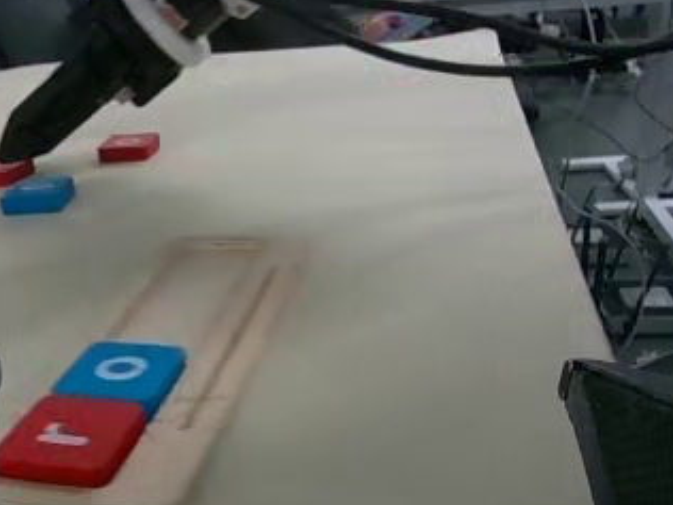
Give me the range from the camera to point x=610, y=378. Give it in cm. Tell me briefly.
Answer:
Depth: 9.6cm.
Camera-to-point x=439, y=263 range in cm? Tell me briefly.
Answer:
Approximately 31.3cm.
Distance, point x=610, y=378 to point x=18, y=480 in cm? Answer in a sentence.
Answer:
It's about 14.9cm.
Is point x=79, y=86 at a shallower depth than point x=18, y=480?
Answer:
No
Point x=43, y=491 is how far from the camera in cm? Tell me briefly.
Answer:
Estimated at 18.7cm.
